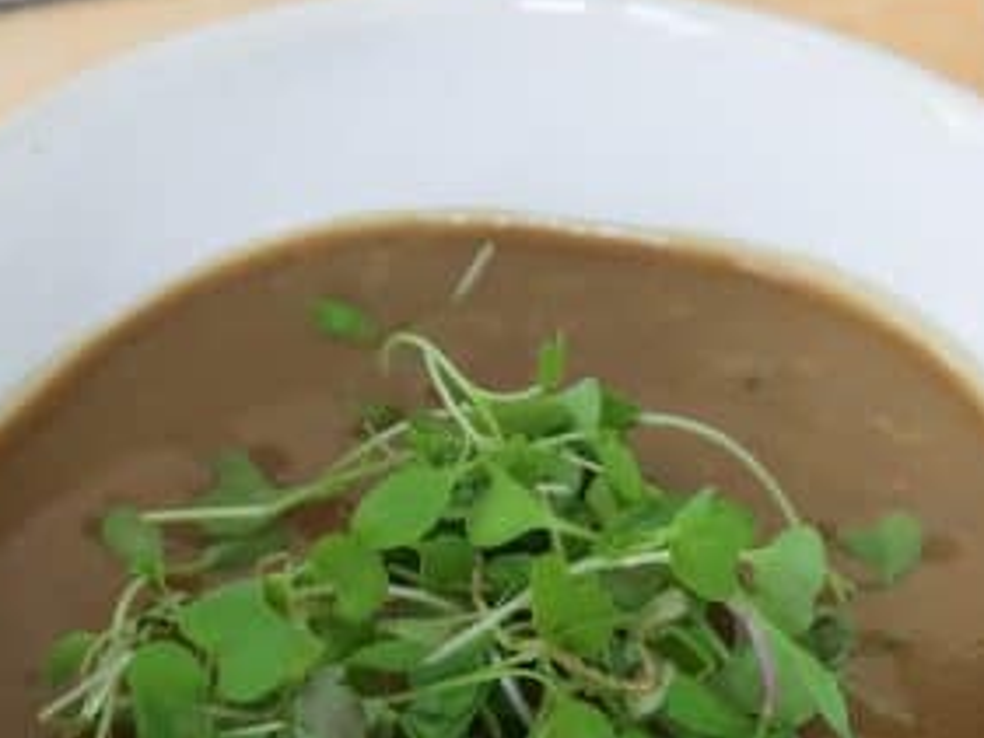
The microgreen garnish or the point at <936, 201>, farther from camera?
A) the microgreen garnish B) the point at <936, 201>
Answer:
B)
What is the Euclidean distance between the point at <947, 445> and the microgreen garnish seen at <463, 648>?
A) 1.9cm B) 3.5cm C) 1.0cm D) 6.7cm
Answer:
D)
Looking at this photo, what's the depth of the point at <625, 571>?
A) 115.5cm B) 211.0cm C) 63.2cm D) 34.6cm
Answer:
D)
Guess how far the point at <386, 337> is from the lens.
A) 61.2cm B) 25.3cm C) 39.4cm D) 16.3cm
Answer:
C)
Please determine how far apart the point at <936, 201> and the point at <386, 337> are.
A) 5.5cm B) 8.5cm C) 13.1cm
Answer:
A)
Is the point at <947, 445> more distant from the camera than 80cm?
A) Yes B) No
Answer:
B)
